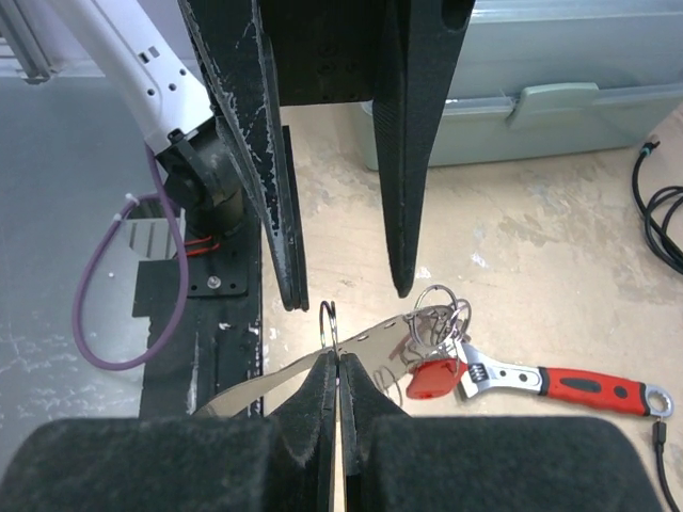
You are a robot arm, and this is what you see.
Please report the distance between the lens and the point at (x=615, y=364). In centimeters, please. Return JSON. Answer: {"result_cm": 48.1}
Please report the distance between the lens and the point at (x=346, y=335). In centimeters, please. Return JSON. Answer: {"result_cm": 48.0}
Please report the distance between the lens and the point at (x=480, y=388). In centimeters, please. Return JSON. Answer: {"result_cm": 44.5}
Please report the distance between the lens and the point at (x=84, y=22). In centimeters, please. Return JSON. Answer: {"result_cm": 36.4}
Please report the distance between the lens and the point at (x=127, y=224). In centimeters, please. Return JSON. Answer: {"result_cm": 52.4}
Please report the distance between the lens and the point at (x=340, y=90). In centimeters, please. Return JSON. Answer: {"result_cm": 16.9}
